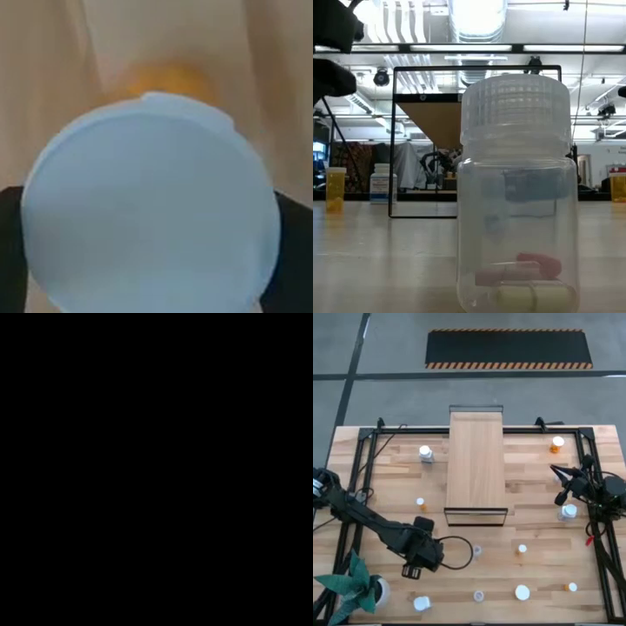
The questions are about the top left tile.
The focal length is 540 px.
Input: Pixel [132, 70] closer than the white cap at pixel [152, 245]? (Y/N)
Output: N
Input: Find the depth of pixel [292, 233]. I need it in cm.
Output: 9.1 cm
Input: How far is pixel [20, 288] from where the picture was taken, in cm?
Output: 9.5 cm
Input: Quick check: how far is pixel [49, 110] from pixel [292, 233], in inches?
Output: 3.4 in
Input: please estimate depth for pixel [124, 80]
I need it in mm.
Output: 153 mm
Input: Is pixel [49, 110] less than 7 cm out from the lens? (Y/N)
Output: N
